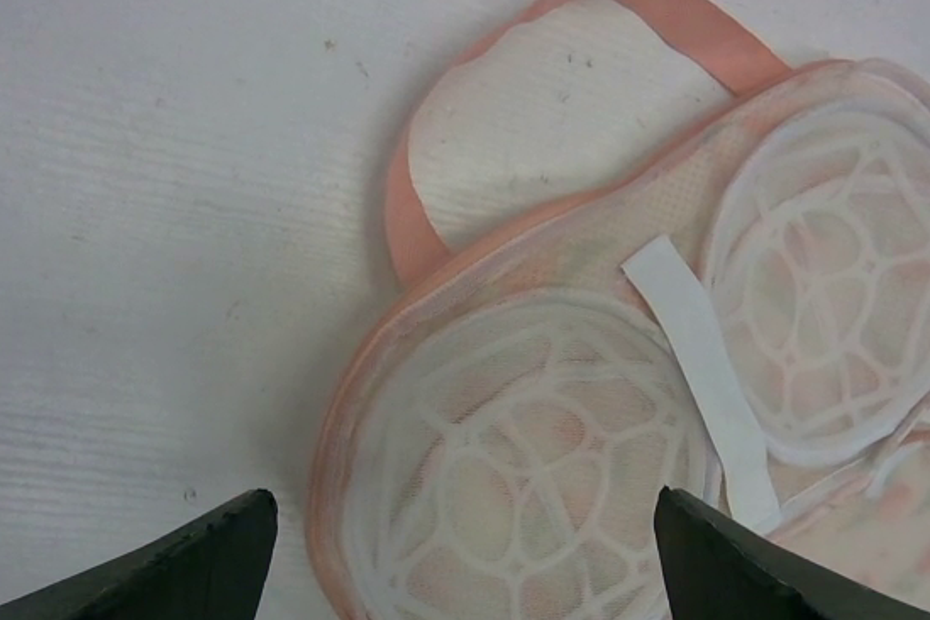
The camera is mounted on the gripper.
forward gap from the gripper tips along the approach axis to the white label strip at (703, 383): 0.093 m
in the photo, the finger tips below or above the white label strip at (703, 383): Below
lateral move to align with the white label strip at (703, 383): Right by 0.084 m
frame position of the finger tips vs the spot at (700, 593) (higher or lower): Higher
